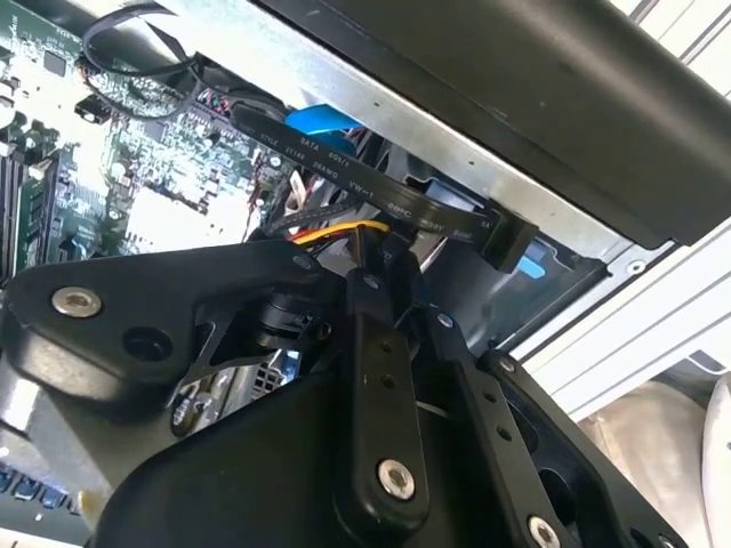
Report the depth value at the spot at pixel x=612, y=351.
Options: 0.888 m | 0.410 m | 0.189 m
0.410 m
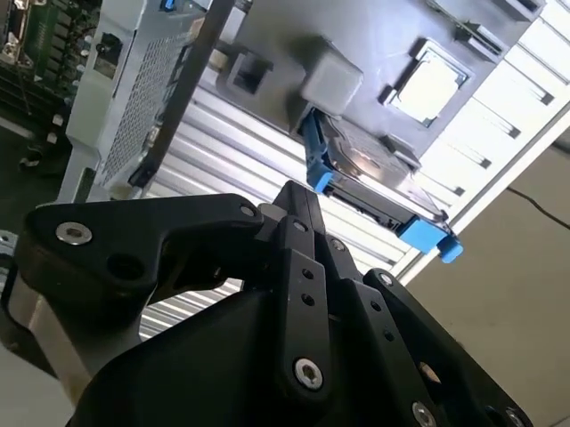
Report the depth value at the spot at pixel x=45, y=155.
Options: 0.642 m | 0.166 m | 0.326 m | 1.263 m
0.326 m
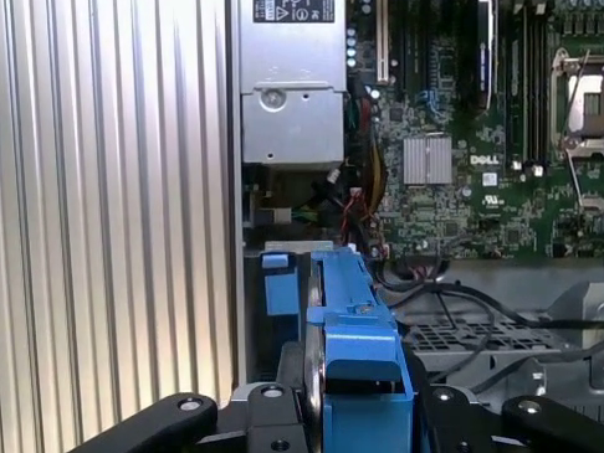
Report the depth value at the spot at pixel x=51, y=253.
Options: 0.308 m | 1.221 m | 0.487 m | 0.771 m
0.487 m
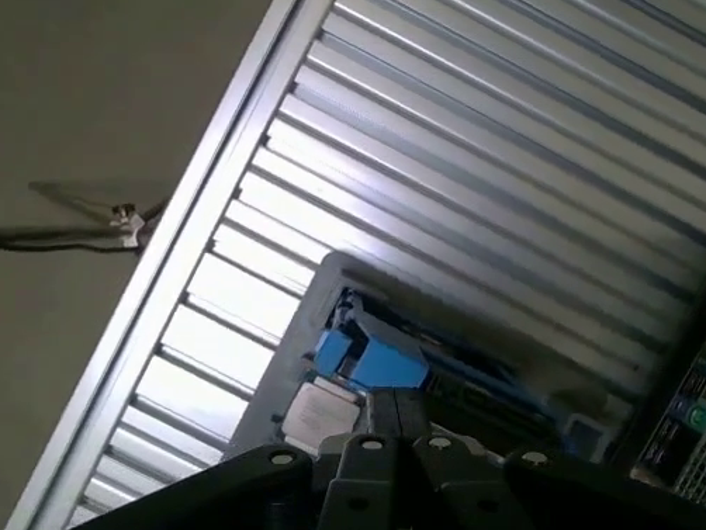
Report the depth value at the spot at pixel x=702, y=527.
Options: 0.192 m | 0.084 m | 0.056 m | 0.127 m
0.084 m
